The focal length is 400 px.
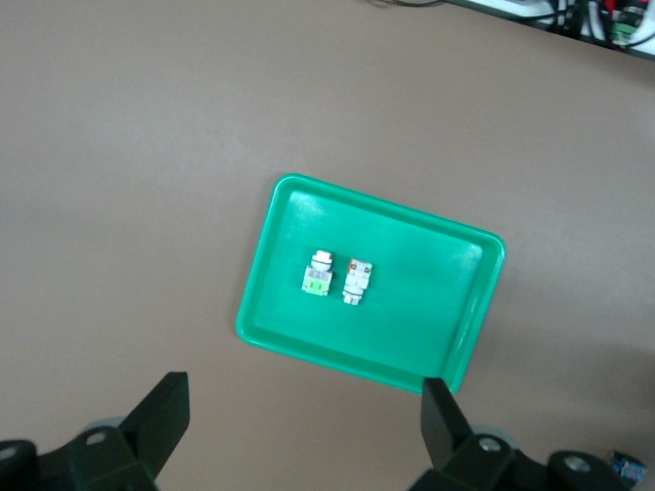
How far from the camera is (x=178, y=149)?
0.566 meters

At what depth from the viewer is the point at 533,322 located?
1.948 ft

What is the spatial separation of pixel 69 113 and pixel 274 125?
0.294 m

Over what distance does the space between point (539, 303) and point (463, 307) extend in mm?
116

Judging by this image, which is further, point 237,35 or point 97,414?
point 97,414

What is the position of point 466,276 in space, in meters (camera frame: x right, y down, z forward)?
(0.200, 0.040, 0.585)

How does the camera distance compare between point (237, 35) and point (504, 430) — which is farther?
point (504, 430)

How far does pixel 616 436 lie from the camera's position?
2.011ft

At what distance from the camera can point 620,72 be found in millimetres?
556

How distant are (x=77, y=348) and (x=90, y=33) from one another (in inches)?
18.01

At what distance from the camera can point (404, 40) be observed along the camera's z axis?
55.1cm

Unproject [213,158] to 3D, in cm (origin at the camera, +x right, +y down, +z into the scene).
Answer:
(-16.8, -13.2, 56.8)

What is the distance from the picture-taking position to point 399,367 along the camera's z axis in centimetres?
60.0

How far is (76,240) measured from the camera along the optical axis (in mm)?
580

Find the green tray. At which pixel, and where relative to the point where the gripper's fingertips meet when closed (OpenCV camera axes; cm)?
[268,307], offset (-8.2, 2.3, 42.7)

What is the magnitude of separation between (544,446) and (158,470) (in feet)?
2.198

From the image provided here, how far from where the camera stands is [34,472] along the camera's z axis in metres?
0.098
